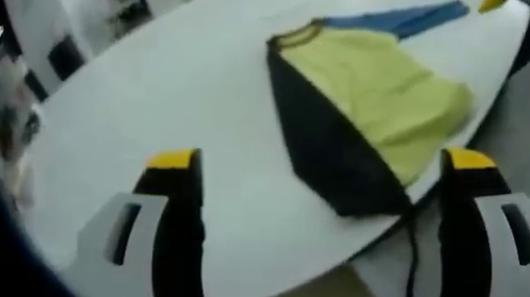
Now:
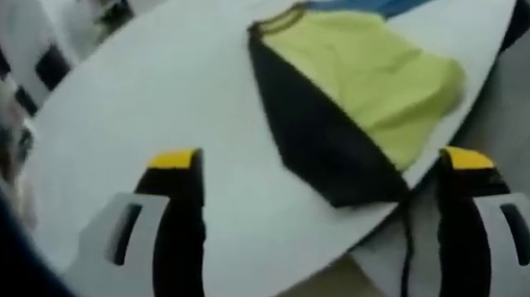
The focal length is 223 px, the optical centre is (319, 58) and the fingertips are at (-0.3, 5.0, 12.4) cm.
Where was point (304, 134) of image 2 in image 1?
[316, 146]
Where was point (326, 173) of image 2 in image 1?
[334, 184]
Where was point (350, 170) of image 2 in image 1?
[357, 182]
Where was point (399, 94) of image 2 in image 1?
[407, 113]
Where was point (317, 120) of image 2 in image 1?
[329, 134]
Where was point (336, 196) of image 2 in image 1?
[341, 205]
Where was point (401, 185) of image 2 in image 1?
[404, 200]
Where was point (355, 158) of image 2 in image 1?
[363, 172]
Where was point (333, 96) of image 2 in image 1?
[346, 112]
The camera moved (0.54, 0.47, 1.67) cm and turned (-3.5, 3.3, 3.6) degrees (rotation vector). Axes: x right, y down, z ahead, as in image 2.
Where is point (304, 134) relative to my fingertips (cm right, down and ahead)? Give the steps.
In image 1: (316, 146)
Lens distortion: small
With the camera's turn undone = (316, 146) rotated by (3.5, -3.3, -3.6) degrees = (308, 131)
Disparity in x = 308 - 304 = 4 px, too small to triangulate
Estimated depth ≈ 27.3 cm
Right of the camera ≈ -2.0 cm
Down from the camera ≈ 9.8 cm
From the fingertips = (right, down, depth) - fingertips = (-2.0, 9.8, 27.3) - (-0.3, 5.0, 12.4) = (-1.7, 4.8, 14.9) cm
Is that point where the fingertips would close? no
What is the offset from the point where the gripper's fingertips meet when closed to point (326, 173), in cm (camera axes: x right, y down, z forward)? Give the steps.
In image 1: (334, 184)
Lens distortion: too large to triangulate
Estimated depth ≈ 23.4 cm
Right of the camera ≈ 0.7 cm
Down from the camera ≈ 13.4 cm
From the fingertips = (right, down, depth) - fingertips = (0.7, 13.4, 23.4) - (-0.3, 5.0, 12.4) = (1.0, 8.4, 11.0) cm
Is that point where the fingertips would close? no
